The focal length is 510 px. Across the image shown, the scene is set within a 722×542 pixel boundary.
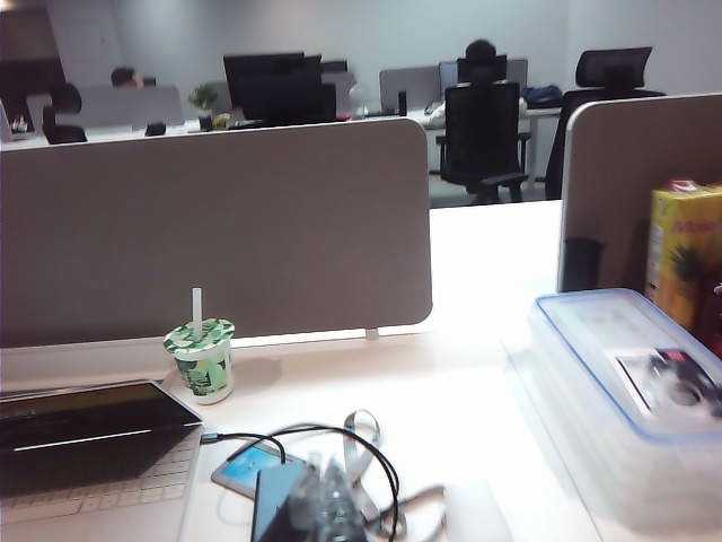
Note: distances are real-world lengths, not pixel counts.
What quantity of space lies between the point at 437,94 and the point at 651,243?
11.923ft

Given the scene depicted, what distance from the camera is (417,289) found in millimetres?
793

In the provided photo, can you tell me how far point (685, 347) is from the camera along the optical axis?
1.789 ft

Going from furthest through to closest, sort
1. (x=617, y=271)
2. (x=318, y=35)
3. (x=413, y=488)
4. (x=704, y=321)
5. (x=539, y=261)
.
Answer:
(x=318, y=35)
(x=539, y=261)
(x=617, y=271)
(x=704, y=321)
(x=413, y=488)

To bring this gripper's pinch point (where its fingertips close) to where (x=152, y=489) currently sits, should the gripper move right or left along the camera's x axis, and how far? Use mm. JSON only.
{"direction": "left", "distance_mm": 225}

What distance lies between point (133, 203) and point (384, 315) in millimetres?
403

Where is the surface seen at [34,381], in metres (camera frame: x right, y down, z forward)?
(-0.515, 0.173, 0.795)

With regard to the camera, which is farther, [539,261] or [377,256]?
[539,261]

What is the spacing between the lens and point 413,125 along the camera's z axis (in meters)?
0.704

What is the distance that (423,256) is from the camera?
0.773 m

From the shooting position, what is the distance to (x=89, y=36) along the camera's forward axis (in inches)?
201.14

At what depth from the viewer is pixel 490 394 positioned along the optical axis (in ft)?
2.250

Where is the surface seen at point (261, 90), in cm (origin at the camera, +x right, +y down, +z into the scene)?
(-41.5, -69.5, 200.6)

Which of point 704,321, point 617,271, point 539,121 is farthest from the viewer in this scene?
point 539,121

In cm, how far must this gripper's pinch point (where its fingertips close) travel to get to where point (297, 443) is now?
55.9

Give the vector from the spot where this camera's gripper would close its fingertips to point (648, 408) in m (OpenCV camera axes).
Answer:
(0.262, 0.088, 0.370)

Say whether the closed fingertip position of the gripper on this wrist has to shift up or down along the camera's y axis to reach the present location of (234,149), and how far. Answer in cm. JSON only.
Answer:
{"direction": "up", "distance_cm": 20.3}

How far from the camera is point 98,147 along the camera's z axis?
70.8 centimetres

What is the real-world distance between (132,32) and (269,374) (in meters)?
5.376

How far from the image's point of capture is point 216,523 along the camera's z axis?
20.49 inches

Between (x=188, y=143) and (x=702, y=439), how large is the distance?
0.672m

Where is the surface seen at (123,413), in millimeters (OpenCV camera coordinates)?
(-268, 159, 567)

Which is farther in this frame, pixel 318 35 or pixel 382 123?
pixel 318 35

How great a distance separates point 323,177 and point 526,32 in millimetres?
4662

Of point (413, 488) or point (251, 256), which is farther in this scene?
point (251, 256)

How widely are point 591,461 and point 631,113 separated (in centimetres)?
45.9

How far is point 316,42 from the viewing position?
4.850 meters
